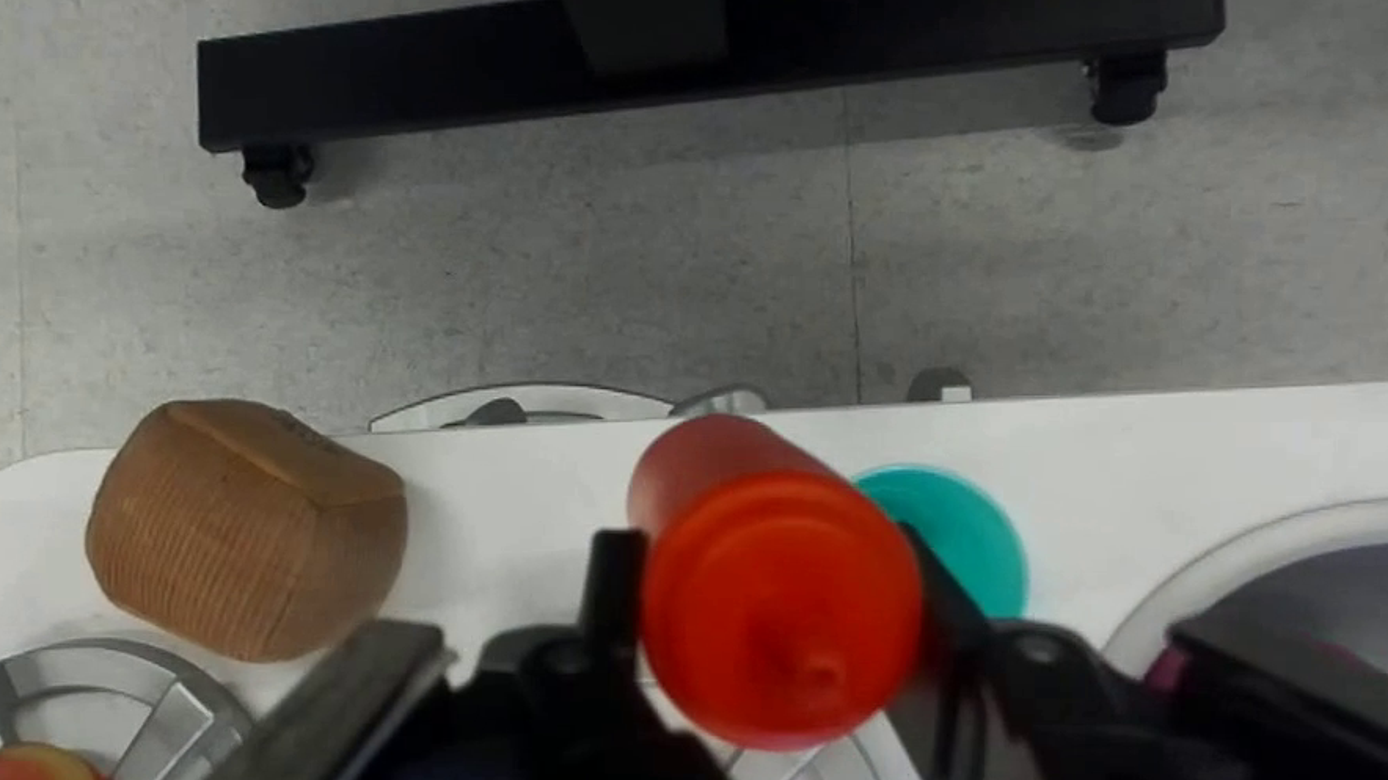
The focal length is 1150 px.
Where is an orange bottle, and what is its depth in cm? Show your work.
Pixel: (782, 658)
Edges: (643, 592), (916, 566)
Size in the image = sqrt((916 - 643)^2 + (592 - 566)^2) = 274 px
Real size: about 3.4 cm
Depth = focal length * real size / size in the image = 1150 * 3.4 / 274 = 14.3 cm
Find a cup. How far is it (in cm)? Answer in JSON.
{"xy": [974, 539], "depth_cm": 25.1}
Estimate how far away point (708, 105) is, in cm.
78.7
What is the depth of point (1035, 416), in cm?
30.7
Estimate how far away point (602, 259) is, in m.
0.80
